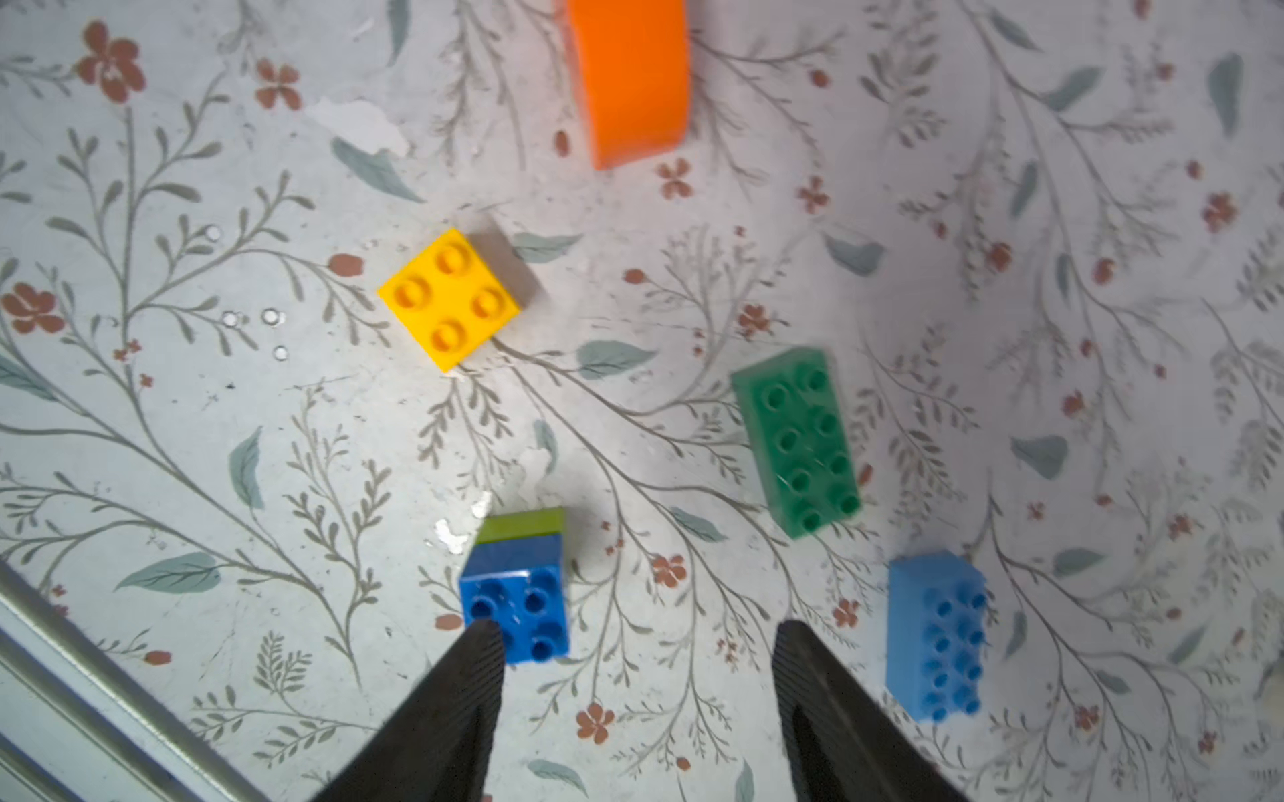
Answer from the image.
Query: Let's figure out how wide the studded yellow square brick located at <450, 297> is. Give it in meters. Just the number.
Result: 0.032
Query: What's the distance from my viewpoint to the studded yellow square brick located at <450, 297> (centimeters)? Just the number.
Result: 14.6
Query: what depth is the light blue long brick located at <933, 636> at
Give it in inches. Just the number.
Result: 7.6
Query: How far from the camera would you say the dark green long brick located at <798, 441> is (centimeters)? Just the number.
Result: 16.6
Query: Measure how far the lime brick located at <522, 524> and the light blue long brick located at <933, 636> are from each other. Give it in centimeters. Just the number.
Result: 17.9
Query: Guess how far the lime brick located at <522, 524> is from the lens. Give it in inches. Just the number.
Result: 6.7
